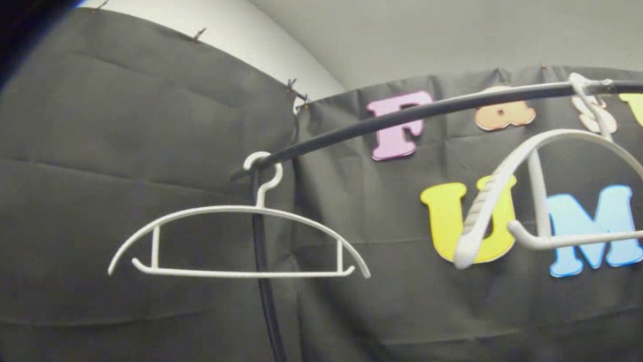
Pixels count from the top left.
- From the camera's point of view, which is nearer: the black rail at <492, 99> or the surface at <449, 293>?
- the black rail at <492, 99>
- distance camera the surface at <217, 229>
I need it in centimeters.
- 83.6 centimeters
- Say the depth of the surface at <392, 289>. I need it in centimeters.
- 78.8 centimeters
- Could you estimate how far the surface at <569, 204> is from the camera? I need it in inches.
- 24.8 inches
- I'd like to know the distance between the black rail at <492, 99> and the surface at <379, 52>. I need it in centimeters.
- 273.3 centimeters
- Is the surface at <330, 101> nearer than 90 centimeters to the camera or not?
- no
